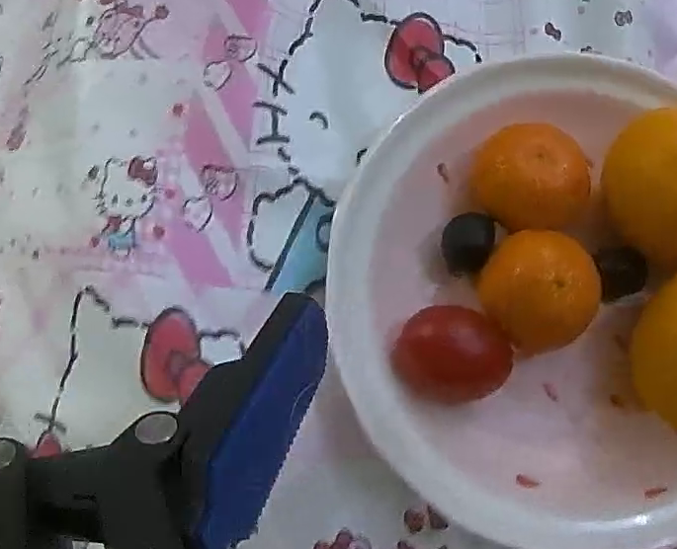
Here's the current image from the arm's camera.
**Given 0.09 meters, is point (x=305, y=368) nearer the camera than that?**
No.

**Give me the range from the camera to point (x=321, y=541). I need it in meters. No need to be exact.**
0.20 meters.

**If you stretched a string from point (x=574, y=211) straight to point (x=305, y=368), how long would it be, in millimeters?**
134 millimeters.

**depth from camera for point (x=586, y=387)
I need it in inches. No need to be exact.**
9 inches.

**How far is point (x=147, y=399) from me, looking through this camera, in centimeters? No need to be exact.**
20 centimeters.

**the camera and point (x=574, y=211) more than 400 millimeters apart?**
No.

